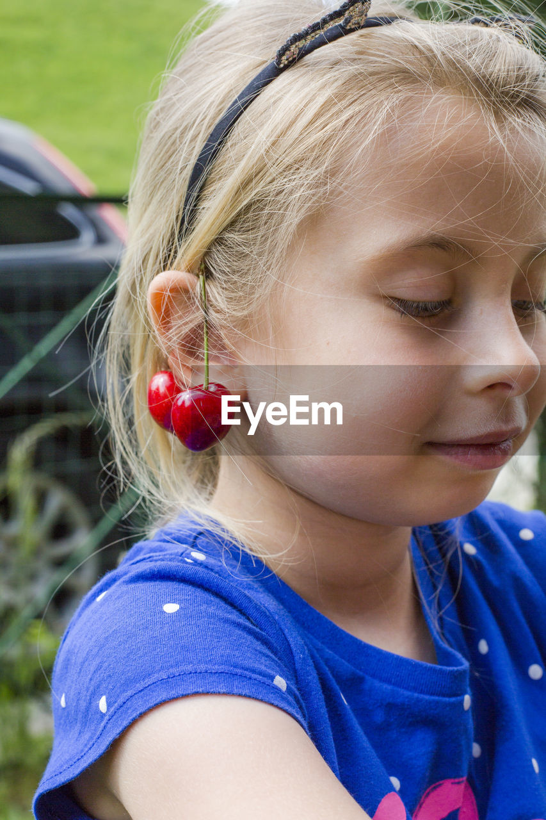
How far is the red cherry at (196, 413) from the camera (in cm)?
54.8
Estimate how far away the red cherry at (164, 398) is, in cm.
57.3
